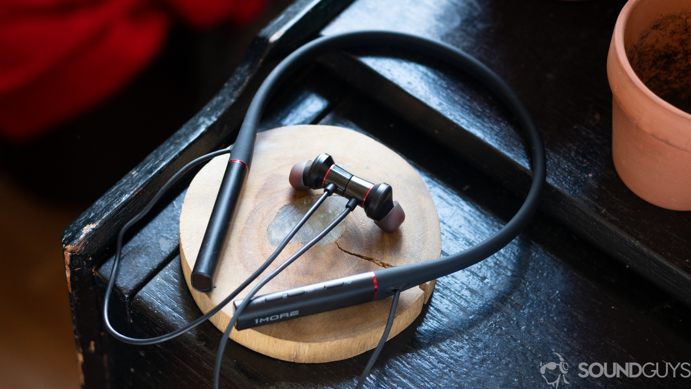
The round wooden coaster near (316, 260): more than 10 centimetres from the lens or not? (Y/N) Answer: Y.
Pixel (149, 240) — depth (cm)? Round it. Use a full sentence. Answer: Pixel (149, 240) has a depth from the camera of 36 centimetres.
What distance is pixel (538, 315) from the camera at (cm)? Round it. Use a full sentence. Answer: The depth at pixel (538, 315) is 36 centimetres.
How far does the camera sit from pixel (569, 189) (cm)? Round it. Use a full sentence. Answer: The distance between the lens and pixel (569, 189) is 37 centimetres.
